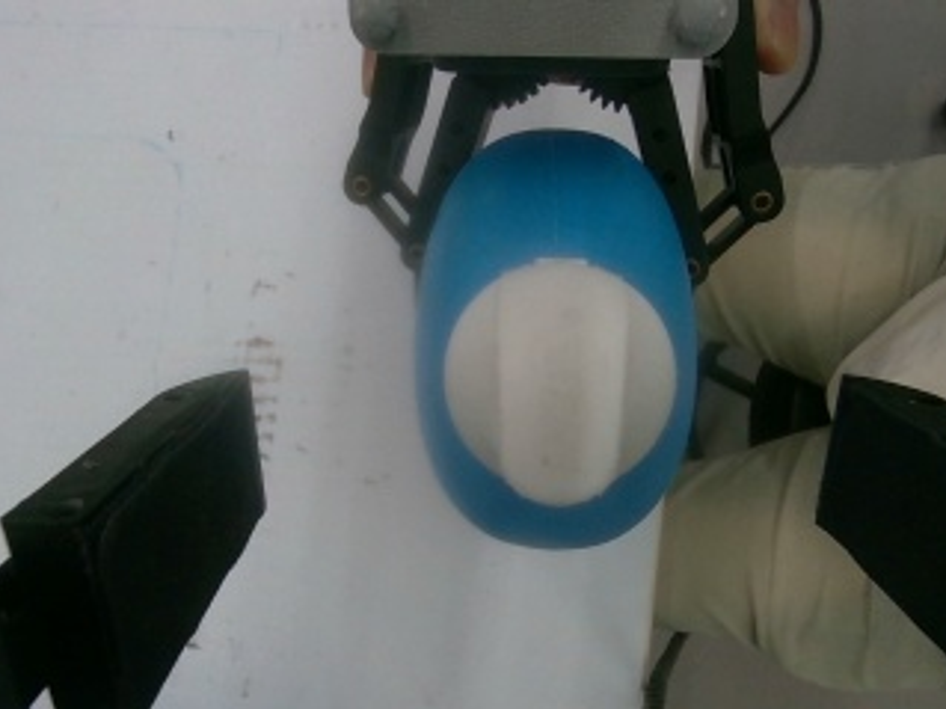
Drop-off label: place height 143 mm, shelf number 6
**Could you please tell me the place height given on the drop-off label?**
The place height on the label is 143 mm.

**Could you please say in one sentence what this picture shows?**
It shows a blue object with a white round top between the open fingers of a gripper, with another black gripper mechanism behind it and a person's legs to the right.

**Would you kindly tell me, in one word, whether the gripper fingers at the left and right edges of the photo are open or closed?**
Open

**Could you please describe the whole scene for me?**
A blue object with a round white part sits over a white surface, with a black mechanical gripper and a grey plate just beyond it. Two dark gripper fingers come in from the left and right edges. On the right, someone in light beige trousers is partly visible, along with a dark cable.

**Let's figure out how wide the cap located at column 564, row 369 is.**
0.037 m

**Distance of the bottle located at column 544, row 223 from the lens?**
0.115 m

